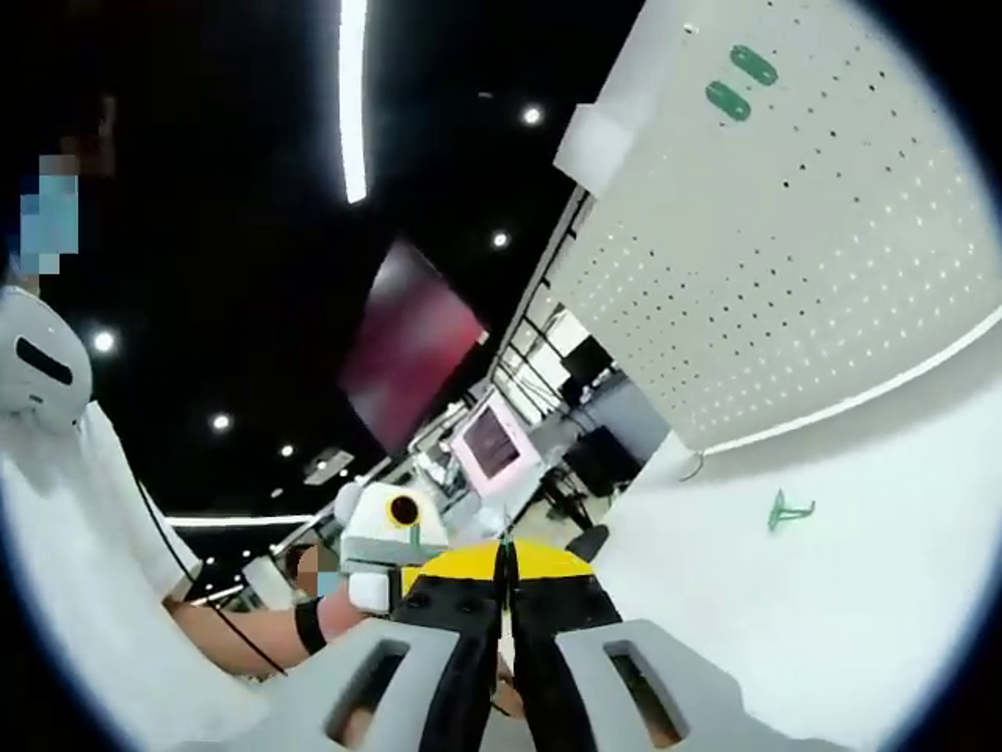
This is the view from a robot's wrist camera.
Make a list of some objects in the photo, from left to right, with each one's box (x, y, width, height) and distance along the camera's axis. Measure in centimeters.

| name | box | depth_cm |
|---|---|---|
| black wristband | [294, 598, 33, 57] | 17.8 |
| large red screen | [340, 241, 144, 212] | 77.2 |
| pink framed monitor | [451, 390, 91, 107] | 89.6 |
| black monitor | [562, 337, 50, 48] | 294.5 |
| black office chair | [565, 523, 44, 39] | 47.9 |

